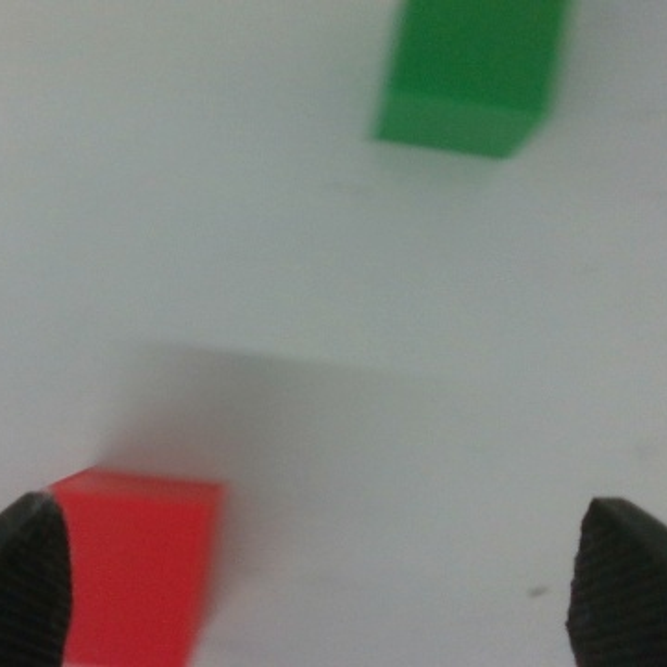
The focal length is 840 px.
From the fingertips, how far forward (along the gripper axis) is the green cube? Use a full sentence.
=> The gripper's remaining advance to be level with the green cube is 6.1 in.
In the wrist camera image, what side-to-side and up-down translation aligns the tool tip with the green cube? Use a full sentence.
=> Aiming the tool tip at the green cube without moving forward requires 1.9 in to the right and 1.9 in up.
